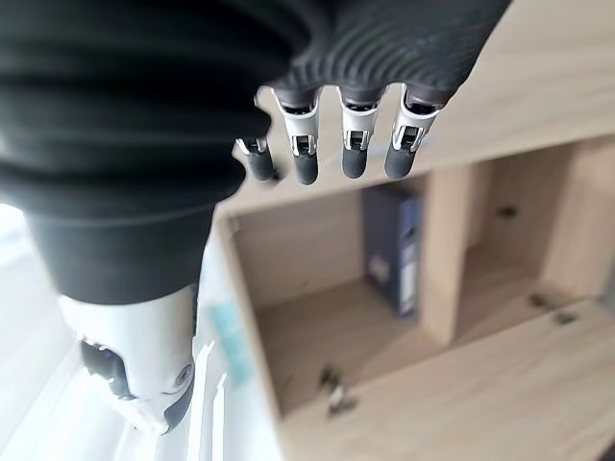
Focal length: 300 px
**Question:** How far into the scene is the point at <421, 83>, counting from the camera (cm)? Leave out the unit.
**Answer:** 9.5

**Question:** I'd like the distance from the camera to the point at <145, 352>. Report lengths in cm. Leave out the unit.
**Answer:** 12.1

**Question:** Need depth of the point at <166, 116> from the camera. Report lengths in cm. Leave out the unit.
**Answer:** 7.2

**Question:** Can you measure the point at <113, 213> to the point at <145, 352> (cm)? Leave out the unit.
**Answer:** 6.8

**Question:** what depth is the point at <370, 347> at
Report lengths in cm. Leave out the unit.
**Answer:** 63.8

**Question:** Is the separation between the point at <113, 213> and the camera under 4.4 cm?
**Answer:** No

